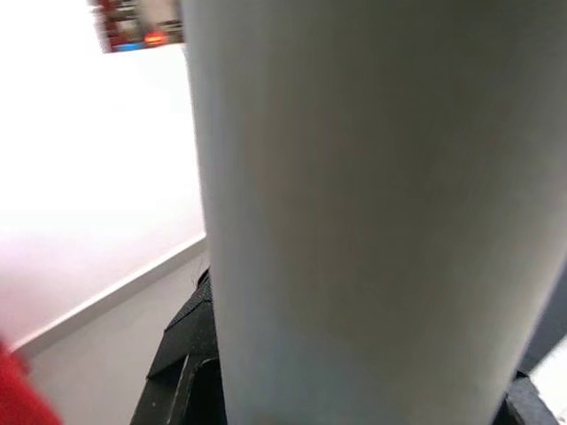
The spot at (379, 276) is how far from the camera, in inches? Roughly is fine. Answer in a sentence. The camera sees the spot at (379, 276) at a depth of 2in.
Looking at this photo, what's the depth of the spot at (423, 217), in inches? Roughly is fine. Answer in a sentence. The spot at (423, 217) is at a depth of 2in.
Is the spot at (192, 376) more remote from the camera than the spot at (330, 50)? Yes
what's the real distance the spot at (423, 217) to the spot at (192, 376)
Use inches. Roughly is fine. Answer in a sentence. The spot at (423, 217) and the spot at (192, 376) are 2in apart.
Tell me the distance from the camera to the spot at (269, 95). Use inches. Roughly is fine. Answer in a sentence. In this image, the depth of the spot at (269, 95) is roughly 2in.
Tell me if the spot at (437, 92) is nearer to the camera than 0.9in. No
